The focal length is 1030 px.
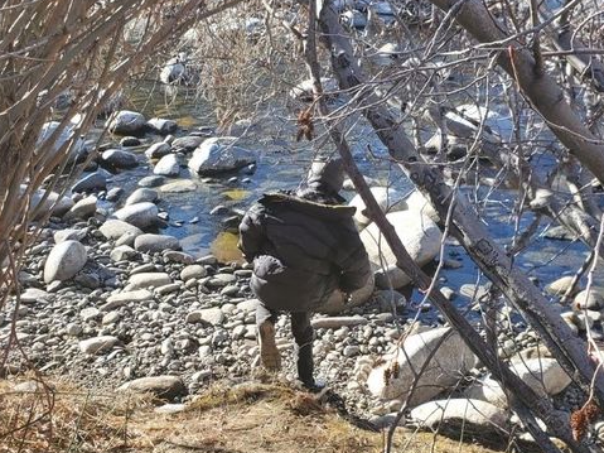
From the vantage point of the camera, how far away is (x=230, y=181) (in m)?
10.3

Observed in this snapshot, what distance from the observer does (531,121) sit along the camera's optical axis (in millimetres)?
4856

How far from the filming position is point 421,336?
254 inches

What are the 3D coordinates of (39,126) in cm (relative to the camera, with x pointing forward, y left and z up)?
(322, 82, 31)

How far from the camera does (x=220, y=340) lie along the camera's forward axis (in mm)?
6896

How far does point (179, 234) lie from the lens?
9.12 metres

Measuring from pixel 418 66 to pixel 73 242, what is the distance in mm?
6085

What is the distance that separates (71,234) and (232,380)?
10.3 feet

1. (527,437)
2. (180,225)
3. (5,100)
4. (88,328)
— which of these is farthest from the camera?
(180,225)

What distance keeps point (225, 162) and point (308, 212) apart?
15.8 feet

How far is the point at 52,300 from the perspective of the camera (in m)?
7.57

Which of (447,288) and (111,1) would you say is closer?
(111,1)

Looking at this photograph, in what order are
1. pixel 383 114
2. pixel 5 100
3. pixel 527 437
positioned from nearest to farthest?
pixel 5 100 < pixel 383 114 < pixel 527 437

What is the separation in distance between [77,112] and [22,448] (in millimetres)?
1393

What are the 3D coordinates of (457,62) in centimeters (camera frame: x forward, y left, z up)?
(240, -36, 38)

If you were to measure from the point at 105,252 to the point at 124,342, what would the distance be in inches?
72.6

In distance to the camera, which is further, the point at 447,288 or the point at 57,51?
the point at 447,288

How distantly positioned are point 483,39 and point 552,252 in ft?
18.8

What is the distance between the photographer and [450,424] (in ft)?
17.9

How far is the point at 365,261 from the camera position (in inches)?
231

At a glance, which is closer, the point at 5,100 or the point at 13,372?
the point at 5,100

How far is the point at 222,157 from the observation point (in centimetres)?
1035

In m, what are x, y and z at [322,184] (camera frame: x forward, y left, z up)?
(5.77, -0.11, 0.23)
